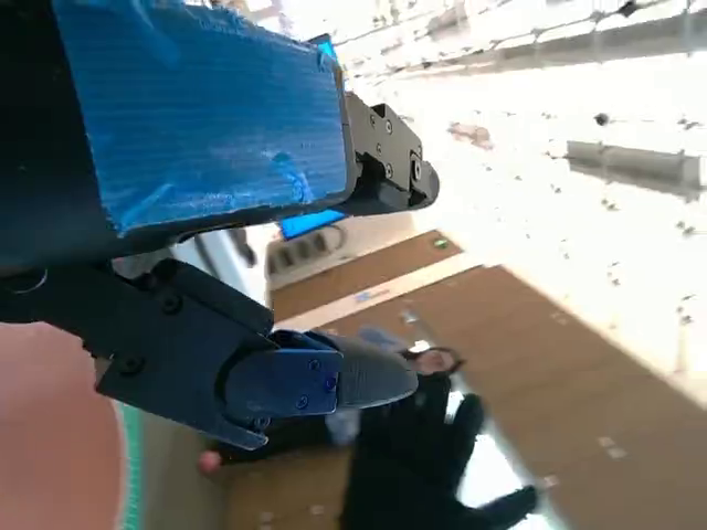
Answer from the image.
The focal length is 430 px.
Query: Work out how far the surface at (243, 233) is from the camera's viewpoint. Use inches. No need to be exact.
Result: Roughly 55 in from the viewpoint.
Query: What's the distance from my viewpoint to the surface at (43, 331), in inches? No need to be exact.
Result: The surface at (43, 331) sits about 11 in away.
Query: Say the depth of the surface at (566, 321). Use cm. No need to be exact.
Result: I'd estimate 289 cm.
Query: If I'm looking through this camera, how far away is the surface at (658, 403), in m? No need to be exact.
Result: Maybe 2.10 m.
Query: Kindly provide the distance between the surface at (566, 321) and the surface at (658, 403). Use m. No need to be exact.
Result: The distance is about 0.85 m.
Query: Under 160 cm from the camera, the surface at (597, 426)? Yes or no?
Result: No.
